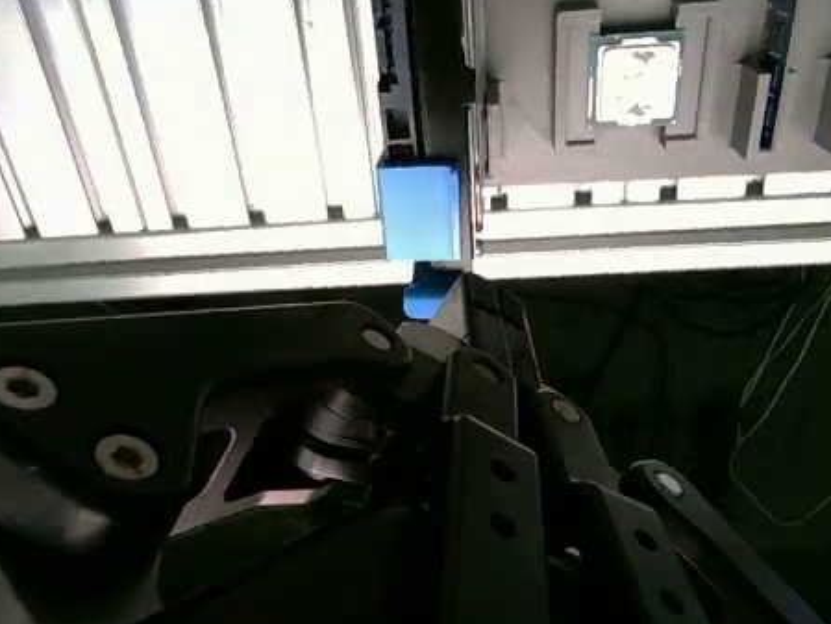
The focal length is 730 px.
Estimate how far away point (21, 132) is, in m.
0.347
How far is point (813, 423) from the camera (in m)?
1.439
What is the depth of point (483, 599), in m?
0.072
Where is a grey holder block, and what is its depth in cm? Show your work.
Position in the image: (576, 24)
Endpoints: (575, 145), (578, 8)
Span in pixels = sqrt((578 - 575)^2 + (145 - 8)^2) = 137 px
Real span: about 5.4 cm
Depth = focal length * real span / span in pixels = 730 * 5.4 / 137 = 28.8 cm
